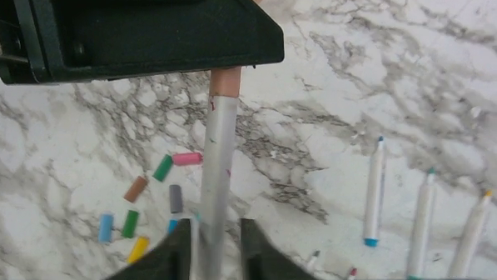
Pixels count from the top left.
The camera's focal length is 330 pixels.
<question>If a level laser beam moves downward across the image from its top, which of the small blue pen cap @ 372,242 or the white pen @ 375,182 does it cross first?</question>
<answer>the white pen</answer>
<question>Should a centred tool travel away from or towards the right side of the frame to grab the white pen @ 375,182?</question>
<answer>towards</answer>
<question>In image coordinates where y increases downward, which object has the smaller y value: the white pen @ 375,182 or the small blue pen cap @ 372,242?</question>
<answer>the white pen</answer>
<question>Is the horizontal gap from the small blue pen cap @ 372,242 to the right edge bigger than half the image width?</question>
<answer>no</answer>
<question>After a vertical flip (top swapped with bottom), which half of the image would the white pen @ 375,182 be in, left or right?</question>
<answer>right</answer>
